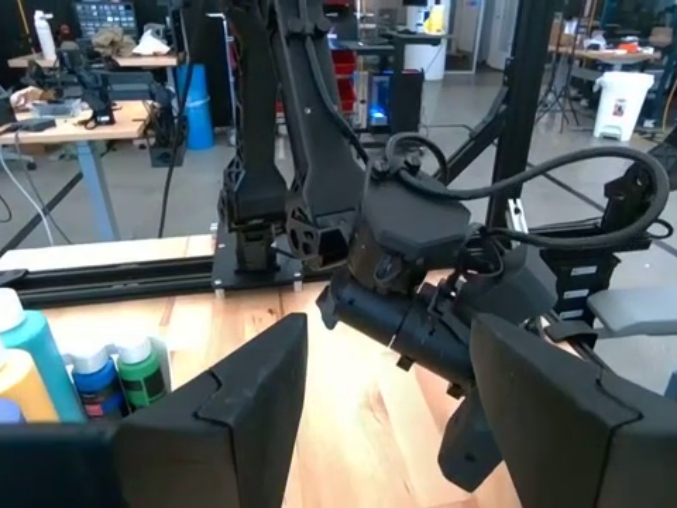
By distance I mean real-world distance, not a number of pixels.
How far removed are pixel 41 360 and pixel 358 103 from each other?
13.785 ft

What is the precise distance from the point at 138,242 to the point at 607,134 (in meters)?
4.939

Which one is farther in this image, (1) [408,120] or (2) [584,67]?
(2) [584,67]

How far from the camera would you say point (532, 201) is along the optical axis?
10.229ft

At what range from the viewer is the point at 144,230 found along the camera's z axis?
2690 millimetres

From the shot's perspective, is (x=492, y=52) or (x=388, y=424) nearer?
(x=388, y=424)

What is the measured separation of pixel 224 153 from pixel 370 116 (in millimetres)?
1364

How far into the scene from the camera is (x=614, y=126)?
4.406 m

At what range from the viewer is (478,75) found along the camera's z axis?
18.963 feet

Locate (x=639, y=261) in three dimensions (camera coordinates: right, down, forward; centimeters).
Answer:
(165.8, 4.3, 244.9)

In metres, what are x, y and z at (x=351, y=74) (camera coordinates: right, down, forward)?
(0.125, -1.637, 4.161)

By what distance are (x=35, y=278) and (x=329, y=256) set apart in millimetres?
514

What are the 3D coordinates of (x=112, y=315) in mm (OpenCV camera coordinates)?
(-291, 79, 592)

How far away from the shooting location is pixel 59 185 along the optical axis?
3308 millimetres

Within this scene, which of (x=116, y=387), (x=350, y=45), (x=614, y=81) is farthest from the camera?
(x=614, y=81)

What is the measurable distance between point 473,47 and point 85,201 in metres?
4.594

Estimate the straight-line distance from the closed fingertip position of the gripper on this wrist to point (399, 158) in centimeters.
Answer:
19.3

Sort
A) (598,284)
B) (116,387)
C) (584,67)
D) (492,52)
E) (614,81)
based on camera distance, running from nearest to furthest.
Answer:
(116,387), (598,284), (614,81), (584,67), (492,52)

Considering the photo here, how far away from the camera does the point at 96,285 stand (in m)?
0.637

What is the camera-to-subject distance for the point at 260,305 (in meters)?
0.614

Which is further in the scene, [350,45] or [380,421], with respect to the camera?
[350,45]

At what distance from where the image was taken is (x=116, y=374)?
39.1 cm

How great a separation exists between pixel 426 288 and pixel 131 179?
3.570 meters

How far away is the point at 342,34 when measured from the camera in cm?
393.8

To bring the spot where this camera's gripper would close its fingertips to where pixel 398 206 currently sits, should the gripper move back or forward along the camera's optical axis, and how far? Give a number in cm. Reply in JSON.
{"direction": "forward", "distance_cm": 15.9}

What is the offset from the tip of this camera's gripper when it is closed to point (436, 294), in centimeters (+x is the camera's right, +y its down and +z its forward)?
(5.3, 0.7, 19.5)

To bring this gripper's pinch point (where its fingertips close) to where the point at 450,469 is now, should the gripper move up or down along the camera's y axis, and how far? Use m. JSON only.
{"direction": "down", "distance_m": 0.103}
